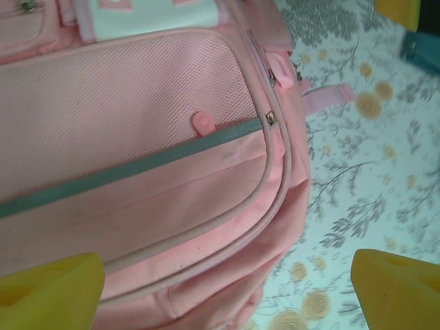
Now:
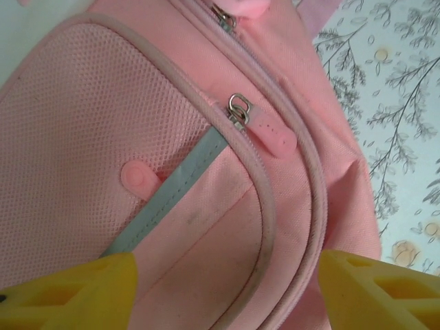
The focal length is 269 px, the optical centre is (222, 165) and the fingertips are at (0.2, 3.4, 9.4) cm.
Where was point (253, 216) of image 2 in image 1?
[260, 168]
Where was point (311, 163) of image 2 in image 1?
[286, 168]
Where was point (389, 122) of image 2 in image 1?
[317, 187]
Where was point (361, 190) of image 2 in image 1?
[303, 198]
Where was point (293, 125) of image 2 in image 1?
[285, 145]
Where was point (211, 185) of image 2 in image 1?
[246, 143]
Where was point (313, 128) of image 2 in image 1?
[293, 152]
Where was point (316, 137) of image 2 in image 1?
[293, 157]
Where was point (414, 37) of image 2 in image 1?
[344, 150]
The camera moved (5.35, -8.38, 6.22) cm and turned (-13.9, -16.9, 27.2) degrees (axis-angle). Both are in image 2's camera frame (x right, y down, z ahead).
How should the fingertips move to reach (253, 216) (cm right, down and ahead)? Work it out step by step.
Match in image 1: (260, 168)
Lens distortion: small
Corrected for the turn = (260, 168) rotated by (13.9, 16.9, -27.2) degrees = (327, 60)
Disparity in y = 60 - 216 = -156 px
Pixels from centre = 60 - 165 = -105 px
Depth = (focal length × move down - pixels from centre × move ahead) / disparity = (269 × (-8.38) - (-105) × 6.22) / (-156) = (-2254.22 - (-653.1)) / (-156) = -1601.12 / (-156) = 10.3 cm
Right of the camera = (x - centre x) × depth / focal length = (253 - 222) × 10.3 / 269 = 1.2 cm
Down from the camera = (y - centre y) × depth / focal length = (216 - 165) × 10.3 / 269 = 2.0 cm
From the fingertips = (right, down, depth) - fingertips = (1.2, 2.0, 10.3) - (0.2, 3.4, 9.4) = (1.0, -1.4, 0.9) cm
Between the fingers? maybe
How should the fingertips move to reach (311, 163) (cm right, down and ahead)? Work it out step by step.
Match in image 1: (286, 168)
Lens distortion: small
Corrected for the turn = (286, 168) rotated by (13.9, 16.9, -27.2) degrees = (357, 44)
Disparity in y = 44 - 163 = -119 px
Pixels from centre = 44 - 165 = -121 px
Depth = (focal length × move down - pixels from centre × move ahead) / disparity = (269 × (-8.38) - (-121) × 6.22) / (-119) = (-2254.22 - (-752.62)) / (-119) = -1501.6 / (-119) = 12.6 cm
Right of the camera = (x - centre x) × depth / focal length = (311 - 222) × 12.6 / 269 = 4.2 cm
Down from the camera = (y - centre y) × depth / focal length = (163 - 165) × 12.6 / 269 = -0.1 cm
From the fingertips = (right, down, depth) - fingertips = (4.2, -0.1, 12.6) - (0.2, 3.4, 9.4) = (4.0, -3.5, 3.2) cm
Between the fingers? no
